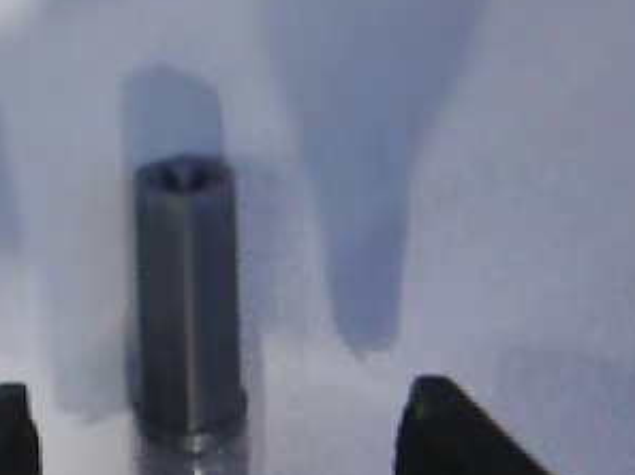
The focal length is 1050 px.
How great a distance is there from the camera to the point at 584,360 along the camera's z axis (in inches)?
5.40

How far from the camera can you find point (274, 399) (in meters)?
0.14

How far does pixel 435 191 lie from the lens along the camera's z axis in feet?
0.41

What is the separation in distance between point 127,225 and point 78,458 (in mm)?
35

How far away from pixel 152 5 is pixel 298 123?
0.070ft

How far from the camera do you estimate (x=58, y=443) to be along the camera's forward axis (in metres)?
0.14

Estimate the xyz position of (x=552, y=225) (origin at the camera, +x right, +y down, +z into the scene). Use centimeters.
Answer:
(2.8, -0.1, 12.9)

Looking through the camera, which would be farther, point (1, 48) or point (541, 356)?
point (541, 356)

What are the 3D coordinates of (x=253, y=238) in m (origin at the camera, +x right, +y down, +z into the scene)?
(-0.008, 0.000, 0.127)

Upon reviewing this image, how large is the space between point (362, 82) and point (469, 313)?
33 millimetres

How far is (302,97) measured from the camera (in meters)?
0.12

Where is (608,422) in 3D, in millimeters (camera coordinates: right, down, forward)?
(37, 24, 141)

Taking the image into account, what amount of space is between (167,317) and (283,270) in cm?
1.7

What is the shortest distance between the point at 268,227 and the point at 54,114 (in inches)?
1.13

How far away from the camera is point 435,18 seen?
117 millimetres

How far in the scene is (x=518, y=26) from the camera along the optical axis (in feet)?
0.39

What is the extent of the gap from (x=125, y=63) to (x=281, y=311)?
3.7cm

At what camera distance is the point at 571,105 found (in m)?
0.12

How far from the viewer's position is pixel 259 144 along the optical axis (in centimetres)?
12.2
